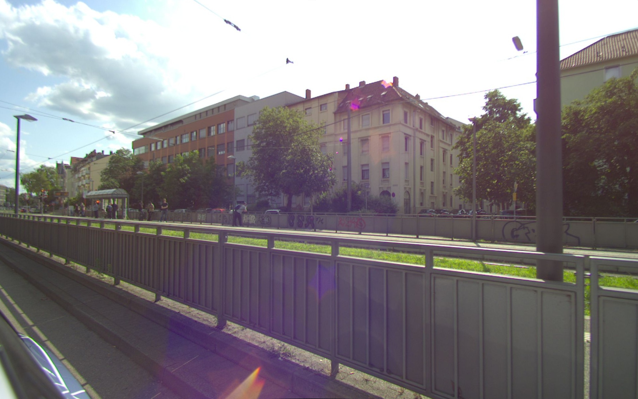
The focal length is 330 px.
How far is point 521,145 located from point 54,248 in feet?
71.3

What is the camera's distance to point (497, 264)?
925cm

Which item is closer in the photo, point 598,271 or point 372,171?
point 598,271

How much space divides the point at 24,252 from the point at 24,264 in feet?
5.02

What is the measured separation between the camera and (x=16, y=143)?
483 inches

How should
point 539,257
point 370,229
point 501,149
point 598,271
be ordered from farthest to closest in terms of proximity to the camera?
point 501,149
point 370,229
point 539,257
point 598,271

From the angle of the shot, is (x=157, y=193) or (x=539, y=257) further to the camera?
(x=157, y=193)

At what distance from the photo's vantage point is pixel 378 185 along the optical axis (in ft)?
144

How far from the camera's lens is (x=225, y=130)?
66.7 meters

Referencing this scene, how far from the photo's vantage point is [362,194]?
30815mm

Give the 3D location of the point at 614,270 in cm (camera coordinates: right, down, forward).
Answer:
(730, 170, 805)

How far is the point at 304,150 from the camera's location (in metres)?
28.3

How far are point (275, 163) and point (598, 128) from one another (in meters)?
27.4

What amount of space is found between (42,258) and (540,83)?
981cm

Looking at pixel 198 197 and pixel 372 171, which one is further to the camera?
pixel 198 197

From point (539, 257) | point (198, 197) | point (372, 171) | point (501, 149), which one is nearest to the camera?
point (539, 257)

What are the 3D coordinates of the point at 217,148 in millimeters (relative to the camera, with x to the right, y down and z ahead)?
(-20040, -10129, 68877)

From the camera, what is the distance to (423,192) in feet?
155

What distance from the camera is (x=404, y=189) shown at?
43215mm

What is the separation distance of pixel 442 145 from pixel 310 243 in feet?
147

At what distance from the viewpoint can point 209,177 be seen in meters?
53.8

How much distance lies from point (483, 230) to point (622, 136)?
38.7 ft

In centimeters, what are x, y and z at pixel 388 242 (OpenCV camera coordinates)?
(271, 155, 1201)
